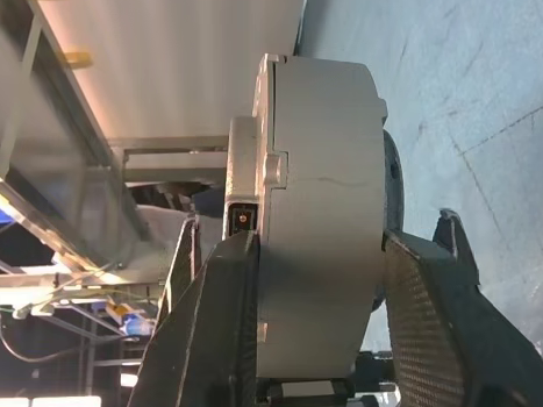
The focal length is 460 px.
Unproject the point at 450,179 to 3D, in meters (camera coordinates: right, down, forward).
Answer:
(0.101, -0.013, 0.261)

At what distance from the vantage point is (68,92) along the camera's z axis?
0.676 metres

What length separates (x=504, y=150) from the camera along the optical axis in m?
0.213

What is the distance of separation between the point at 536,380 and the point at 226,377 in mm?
41

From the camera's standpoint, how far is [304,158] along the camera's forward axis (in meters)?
0.096

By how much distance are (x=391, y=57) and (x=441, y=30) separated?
0.279ft

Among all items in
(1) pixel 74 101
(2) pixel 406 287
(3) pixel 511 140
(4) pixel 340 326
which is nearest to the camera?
(2) pixel 406 287

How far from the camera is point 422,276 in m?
0.076

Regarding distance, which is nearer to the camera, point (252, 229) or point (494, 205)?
point (252, 229)

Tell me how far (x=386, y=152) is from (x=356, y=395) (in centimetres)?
9.1

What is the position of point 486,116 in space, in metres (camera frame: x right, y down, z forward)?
(0.105, -0.042, 0.225)

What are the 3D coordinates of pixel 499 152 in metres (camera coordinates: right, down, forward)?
(0.107, -0.024, 0.216)

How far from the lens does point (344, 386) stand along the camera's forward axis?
0.498ft

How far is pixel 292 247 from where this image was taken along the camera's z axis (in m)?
0.094

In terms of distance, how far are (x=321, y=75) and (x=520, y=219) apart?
0.467ft

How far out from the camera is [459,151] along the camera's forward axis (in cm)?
25.0

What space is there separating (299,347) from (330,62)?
0.068 m

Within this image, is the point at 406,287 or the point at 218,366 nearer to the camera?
the point at 218,366

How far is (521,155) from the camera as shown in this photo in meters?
0.201

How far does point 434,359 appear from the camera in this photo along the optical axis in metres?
0.070

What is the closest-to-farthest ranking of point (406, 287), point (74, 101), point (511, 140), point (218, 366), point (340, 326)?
point (218, 366), point (406, 287), point (340, 326), point (511, 140), point (74, 101)

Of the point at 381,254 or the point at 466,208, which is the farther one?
the point at 466,208

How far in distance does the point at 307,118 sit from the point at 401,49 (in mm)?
261
